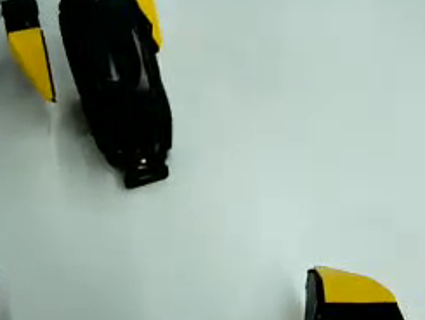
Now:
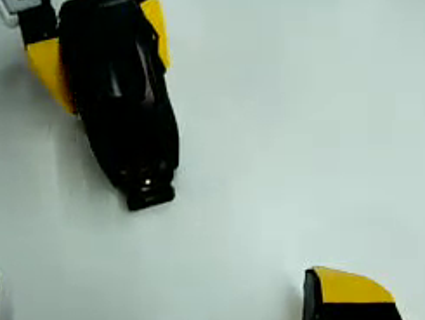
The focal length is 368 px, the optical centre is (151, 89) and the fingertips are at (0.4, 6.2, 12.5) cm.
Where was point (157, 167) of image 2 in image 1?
[152, 149]
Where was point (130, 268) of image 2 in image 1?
[127, 266]
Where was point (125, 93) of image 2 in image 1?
[122, 77]
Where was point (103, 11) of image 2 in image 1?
[99, 4]
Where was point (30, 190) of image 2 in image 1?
[28, 185]
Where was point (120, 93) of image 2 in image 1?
[118, 77]
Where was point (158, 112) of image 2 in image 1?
[152, 96]
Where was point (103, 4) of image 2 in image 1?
out of view
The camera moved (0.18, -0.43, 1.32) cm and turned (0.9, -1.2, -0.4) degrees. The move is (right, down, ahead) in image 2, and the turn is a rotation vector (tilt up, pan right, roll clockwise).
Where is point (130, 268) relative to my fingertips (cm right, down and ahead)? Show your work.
In image 1: (127, 266)
Lens distortion: too large to triangulate
Depth ≈ 14.8 cm
Right of the camera ≈ -0.9 cm
Down from the camera ≈ 7.8 cm
From the fingertips = (right, down, depth) − fingertips = (-0.9, 7.8, 14.8) − (0.4, 6.2, 12.5) = (-1.3, 1.6, 2.3) cm
Is that point where the fingertips would close? no
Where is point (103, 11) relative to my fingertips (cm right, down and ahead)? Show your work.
In image 1: (99, 4)
Lens distortion: small
Corrected for the turn = (99, 4) rotated by (-0.9, 1.2, 0.4) degrees = (108, 10)
Parallax in x = 108 − 103 = 5 px, too small to triangulate
Depth ≈ 17.5 cm
Right of the camera = (x − centre x) × depth ÷ focal length = (103 − 151) × 17.5 ÷ 368 = -2.3 cm
Down from the camera = (y − centre y) × depth ÷ focal length = (11 − 89) × 17.5 ÷ 368 = -3.7 cm
From the fingertips = (right, down, depth) − fingertips = (-2.3, -3.7, 17.5) − (0.4, 6.2, 12.5) = (-2.7, -9.9, 5.0) cm
Is that point where the fingertips would close? no
